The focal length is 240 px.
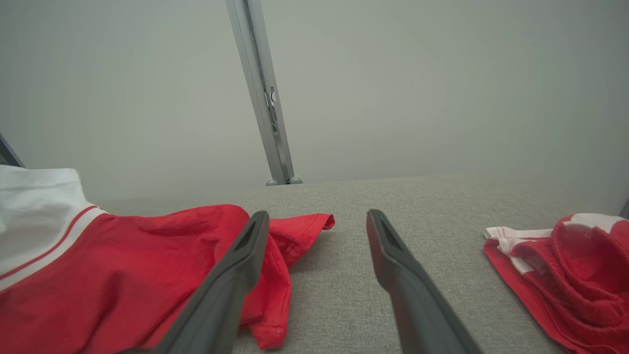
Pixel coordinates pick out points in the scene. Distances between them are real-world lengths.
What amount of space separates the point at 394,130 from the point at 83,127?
95.1cm

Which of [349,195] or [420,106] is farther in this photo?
[420,106]

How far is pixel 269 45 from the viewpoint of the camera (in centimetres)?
57.9

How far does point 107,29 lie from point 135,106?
0.637 ft

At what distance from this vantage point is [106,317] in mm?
192

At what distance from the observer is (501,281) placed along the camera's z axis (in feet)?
0.69

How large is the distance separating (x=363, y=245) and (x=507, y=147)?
1.932ft

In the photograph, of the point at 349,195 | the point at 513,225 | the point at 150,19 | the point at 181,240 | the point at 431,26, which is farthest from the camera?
the point at 150,19

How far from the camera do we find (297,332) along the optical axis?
196 mm

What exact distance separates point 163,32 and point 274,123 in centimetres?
34.0

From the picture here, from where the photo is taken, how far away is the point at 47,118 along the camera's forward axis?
74.3cm

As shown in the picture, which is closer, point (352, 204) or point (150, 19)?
point (352, 204)

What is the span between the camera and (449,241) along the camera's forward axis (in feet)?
0.86

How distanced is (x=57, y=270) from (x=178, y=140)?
0.61m

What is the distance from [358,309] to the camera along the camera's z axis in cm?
20.6

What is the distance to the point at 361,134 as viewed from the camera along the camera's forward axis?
0.66m

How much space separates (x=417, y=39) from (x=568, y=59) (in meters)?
0.33

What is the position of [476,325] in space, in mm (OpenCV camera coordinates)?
(126, 100, 183)

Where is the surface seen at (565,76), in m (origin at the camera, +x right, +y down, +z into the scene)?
(0.563, -0.269, 0.510)

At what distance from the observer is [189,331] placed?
2.23 inches

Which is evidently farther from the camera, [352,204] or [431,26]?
[431,26]

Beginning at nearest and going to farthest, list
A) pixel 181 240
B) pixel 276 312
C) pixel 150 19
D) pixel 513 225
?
pixel 276 312 → pixel 181 240 → pixel 513 225 → pixel 150 19

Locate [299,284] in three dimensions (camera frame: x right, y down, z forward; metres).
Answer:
(-0.015, 0.085, 0.235)
